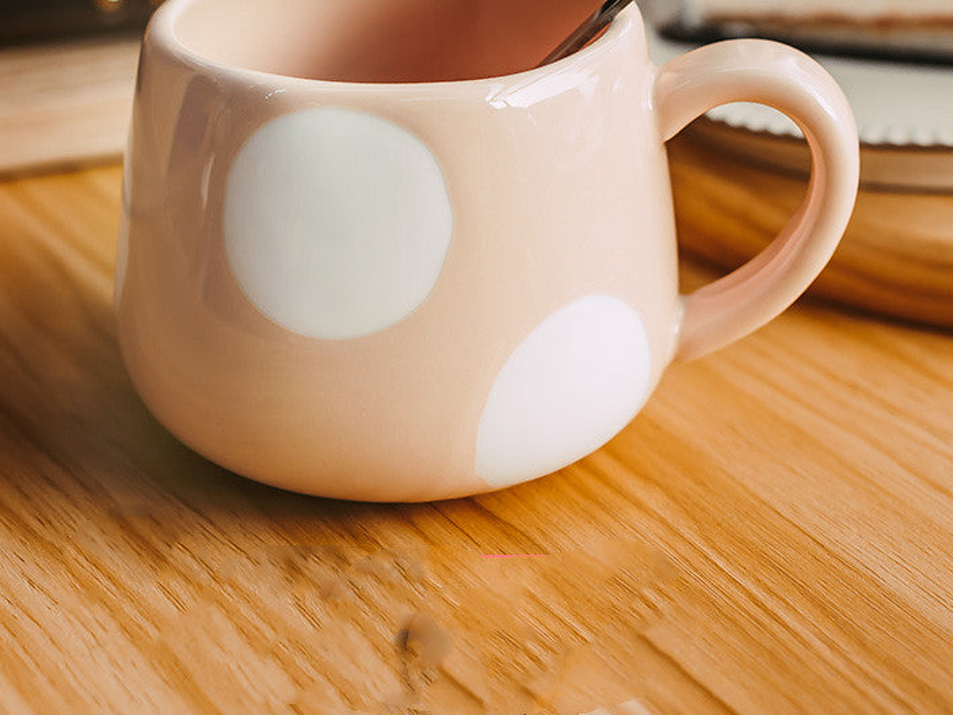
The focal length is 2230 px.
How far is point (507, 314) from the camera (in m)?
0.371
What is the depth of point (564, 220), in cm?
37.2
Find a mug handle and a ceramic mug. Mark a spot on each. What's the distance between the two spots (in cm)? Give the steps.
Mug handle: at (820, 197), depth ≈ 38.7 cm
Ceramic mug: at (427, 212), depth ≈ 36.3 cm
Gap in the image plane ≈ 6.8 cm
Depth gap = 38.7 - 36.3 = 2.4 cm
Distance = √(gap in the image plane² + depth gap²) = √(6.8² + 2.4²) = 7.2 cm
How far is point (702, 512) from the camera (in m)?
0.399
